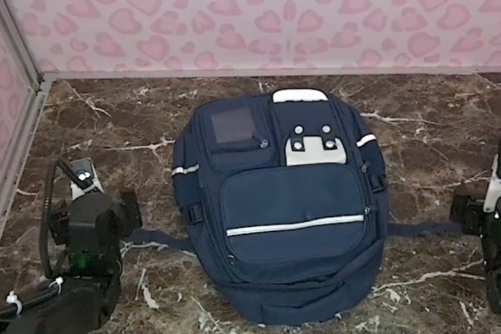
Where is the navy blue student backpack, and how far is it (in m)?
(283, 193), 0.909 m
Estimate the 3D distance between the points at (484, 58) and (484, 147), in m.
0.257
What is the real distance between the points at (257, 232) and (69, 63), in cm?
66.5
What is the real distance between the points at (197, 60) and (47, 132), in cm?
36.5
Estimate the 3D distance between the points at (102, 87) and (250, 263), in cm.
58.3
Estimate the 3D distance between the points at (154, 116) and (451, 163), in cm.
62.6
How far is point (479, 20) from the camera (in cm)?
116.5
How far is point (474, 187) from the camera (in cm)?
103.7
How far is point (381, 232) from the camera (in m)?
0.911
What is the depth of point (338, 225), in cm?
88.3
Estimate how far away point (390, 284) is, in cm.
91.1
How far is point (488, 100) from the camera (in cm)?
118.3
